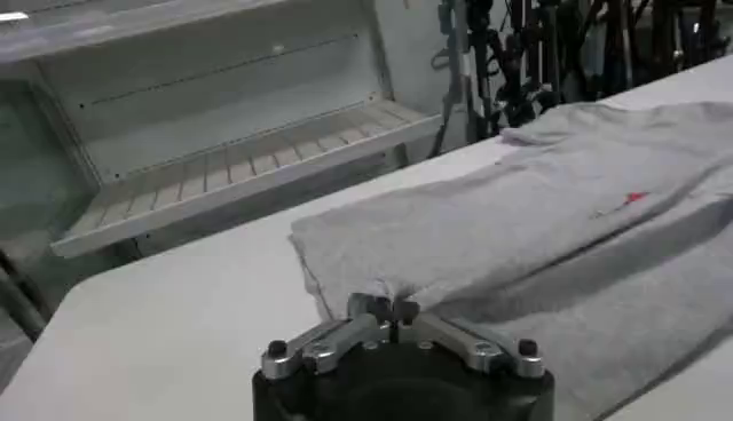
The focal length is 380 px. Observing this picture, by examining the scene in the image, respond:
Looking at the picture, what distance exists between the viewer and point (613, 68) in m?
1.291

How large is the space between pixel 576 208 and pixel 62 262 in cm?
95.7

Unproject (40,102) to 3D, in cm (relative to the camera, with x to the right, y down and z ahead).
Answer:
(-81.6, -28.2, 93.5)

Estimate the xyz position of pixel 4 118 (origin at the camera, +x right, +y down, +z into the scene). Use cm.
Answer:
(-76.5, -20.4, 79.1)

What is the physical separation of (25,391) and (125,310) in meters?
0.094

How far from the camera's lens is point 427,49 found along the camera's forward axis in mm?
1211

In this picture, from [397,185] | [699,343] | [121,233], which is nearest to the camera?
[699,343]

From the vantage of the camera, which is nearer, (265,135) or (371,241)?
(371,241)

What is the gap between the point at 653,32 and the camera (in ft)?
4.032

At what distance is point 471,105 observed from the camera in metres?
0.863

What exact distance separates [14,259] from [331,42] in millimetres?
930

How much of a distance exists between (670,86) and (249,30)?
0.996 metres

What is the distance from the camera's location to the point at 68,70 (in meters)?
0.952

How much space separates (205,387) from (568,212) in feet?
1.168

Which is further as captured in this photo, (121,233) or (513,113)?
(513,113)

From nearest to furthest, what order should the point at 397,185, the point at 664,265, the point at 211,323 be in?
the point at 664,265, the point at 211,323, the point at 397,185

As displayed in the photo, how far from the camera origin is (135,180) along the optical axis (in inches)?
40.37

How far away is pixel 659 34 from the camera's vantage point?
4.025 feet

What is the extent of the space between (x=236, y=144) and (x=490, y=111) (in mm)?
757

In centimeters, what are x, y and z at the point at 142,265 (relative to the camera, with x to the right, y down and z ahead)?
(-27.6, 6.2, 46.0)

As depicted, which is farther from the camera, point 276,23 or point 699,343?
point 276,23

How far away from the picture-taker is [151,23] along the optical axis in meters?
0.687

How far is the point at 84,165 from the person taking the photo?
1.025 meters
